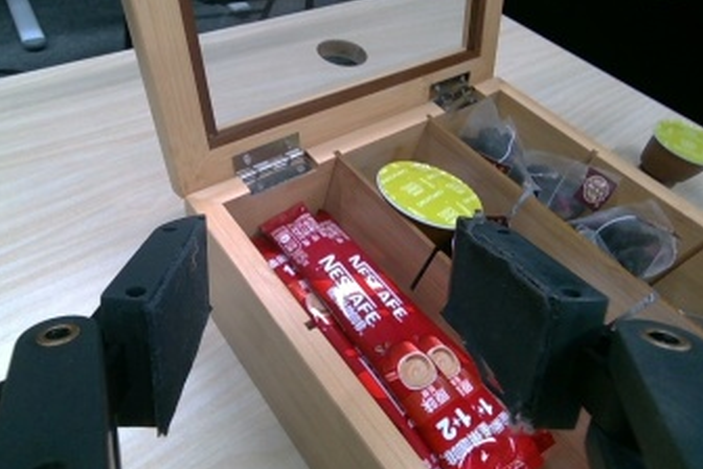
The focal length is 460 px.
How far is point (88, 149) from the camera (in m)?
0.315
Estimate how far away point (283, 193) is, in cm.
22.4
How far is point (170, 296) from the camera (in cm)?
7.8
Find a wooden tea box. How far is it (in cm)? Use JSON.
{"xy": [291, 97], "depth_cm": 22.5}
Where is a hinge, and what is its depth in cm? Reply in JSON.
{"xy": [273, 162], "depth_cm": 22.1}
